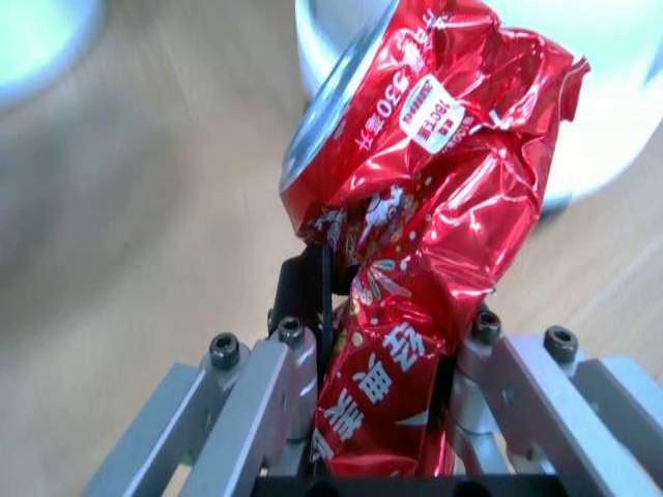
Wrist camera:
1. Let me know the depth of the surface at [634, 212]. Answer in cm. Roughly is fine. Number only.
35
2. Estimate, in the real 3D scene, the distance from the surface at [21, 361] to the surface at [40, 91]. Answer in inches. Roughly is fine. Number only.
14
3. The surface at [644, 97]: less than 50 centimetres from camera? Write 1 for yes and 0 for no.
1
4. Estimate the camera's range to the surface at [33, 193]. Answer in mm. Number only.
432
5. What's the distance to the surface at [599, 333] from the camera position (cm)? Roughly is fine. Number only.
30
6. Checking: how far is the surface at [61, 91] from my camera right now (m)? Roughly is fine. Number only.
0.51
